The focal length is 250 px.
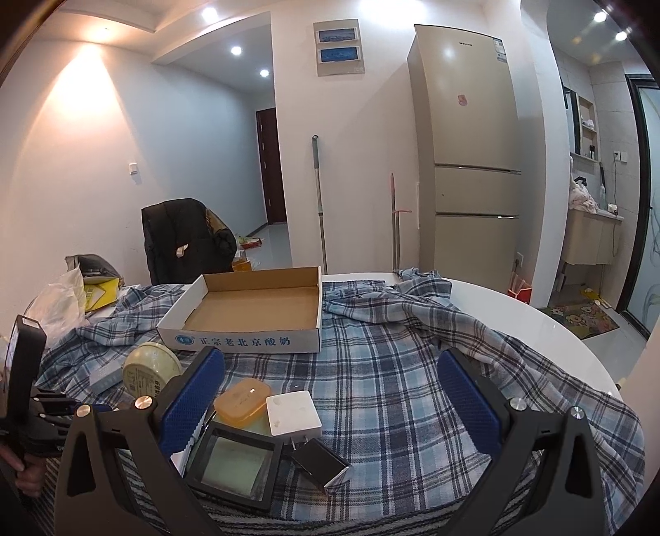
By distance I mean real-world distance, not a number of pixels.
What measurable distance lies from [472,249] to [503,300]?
966 mm

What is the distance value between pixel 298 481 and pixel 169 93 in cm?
300.4

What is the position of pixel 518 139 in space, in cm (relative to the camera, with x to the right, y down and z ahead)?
(99.0, -70.8, 90.4)

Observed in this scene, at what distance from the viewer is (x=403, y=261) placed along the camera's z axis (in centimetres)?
176.4

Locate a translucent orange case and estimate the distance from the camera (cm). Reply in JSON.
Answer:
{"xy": [243, 397], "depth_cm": 22.3}

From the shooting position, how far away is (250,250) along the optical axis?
324.5cm

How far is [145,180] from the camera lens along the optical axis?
1676mm

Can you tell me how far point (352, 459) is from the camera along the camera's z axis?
0.176 metres

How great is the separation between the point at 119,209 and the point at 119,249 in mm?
315

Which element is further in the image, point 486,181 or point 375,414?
point 486,181

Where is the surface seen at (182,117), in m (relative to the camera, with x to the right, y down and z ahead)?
(-1.573, -1.704, 2.004)

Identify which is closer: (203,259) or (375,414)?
(375,414)

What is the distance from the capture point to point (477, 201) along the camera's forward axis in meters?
1.096

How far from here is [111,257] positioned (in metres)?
1.378

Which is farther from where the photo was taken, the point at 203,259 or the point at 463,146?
the point at 203,259

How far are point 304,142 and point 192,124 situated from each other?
171.0 cm

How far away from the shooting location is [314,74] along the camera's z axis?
1.329 meters

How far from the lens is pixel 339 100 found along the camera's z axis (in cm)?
140.0
